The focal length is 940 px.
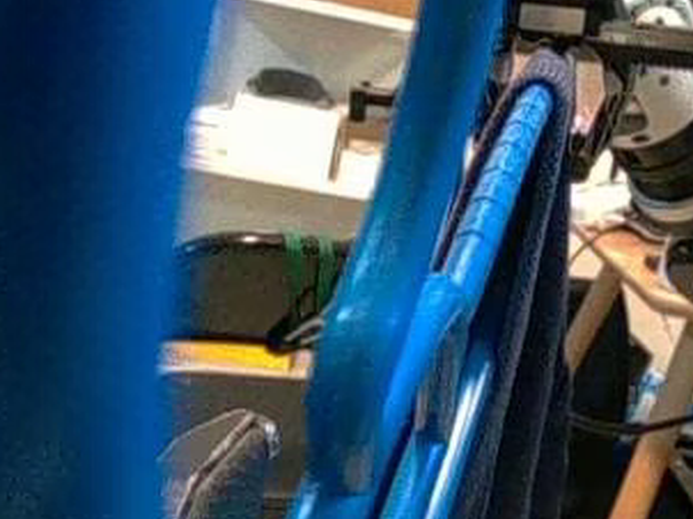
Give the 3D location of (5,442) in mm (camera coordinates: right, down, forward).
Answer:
(-15, 8, 45)

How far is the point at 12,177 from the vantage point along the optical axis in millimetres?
63

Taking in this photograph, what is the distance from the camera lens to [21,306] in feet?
0.14

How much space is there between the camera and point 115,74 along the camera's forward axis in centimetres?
6.3

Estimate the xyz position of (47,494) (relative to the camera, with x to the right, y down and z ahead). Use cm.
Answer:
(-1.4, 1.1, 4.5)

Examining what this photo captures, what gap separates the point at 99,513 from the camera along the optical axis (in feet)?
0.15

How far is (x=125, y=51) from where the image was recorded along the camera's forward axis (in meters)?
0.06

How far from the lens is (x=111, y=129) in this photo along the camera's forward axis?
63 mm

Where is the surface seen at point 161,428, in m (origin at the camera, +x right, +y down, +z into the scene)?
(-0.009, 0.008, 0.046)

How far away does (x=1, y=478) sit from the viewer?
0.05m

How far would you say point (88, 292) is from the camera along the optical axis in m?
0.04

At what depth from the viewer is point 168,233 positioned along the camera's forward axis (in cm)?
5.0
